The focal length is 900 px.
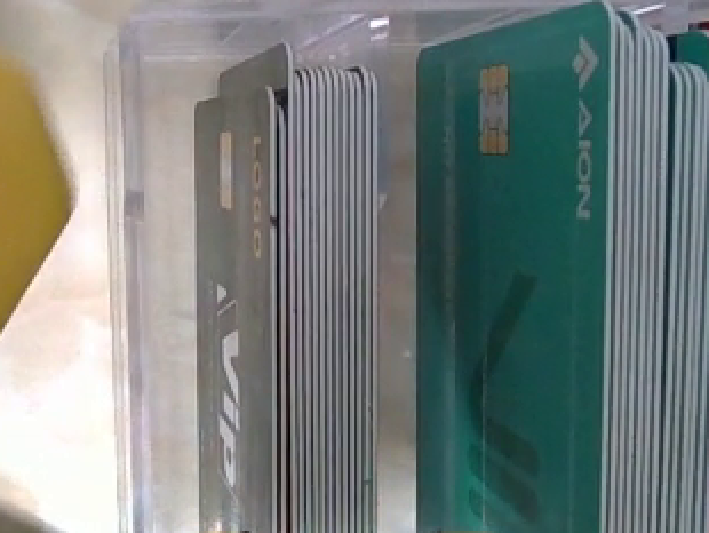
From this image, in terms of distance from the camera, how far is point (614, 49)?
0.088 m

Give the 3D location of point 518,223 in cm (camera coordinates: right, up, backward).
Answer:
(1.9, 0.5, -10.6)

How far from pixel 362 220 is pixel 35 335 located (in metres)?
0.090

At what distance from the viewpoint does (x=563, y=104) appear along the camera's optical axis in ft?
0.313

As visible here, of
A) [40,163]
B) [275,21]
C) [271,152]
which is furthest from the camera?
[275,21]

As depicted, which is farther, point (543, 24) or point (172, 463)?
point (172, 463)

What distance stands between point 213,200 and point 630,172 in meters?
0.076

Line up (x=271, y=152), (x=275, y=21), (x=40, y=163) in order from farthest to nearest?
(x=275, y=21) > (x=271, y=152) > (x=40, y=163)

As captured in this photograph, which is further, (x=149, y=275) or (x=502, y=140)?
(x=149, y=275)

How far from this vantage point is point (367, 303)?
10.5 centimetres

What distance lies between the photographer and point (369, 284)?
4.15 inches

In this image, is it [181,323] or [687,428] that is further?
[181,323]

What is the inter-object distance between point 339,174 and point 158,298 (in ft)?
0.237

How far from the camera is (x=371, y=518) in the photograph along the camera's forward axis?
0.109 metres

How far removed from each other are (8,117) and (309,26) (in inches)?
3.42

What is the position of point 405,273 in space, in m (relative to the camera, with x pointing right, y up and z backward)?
(0.009, -0.001, -0.161)

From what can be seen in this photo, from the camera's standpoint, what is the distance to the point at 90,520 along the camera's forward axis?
172mm

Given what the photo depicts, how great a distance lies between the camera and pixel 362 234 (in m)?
0.104

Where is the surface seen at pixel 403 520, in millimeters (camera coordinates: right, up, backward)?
(9, -47, -167)

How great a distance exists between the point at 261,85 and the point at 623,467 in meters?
0.060

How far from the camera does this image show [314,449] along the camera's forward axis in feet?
0.352

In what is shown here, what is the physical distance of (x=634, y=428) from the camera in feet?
0.302

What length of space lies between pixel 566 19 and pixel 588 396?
4.0cm
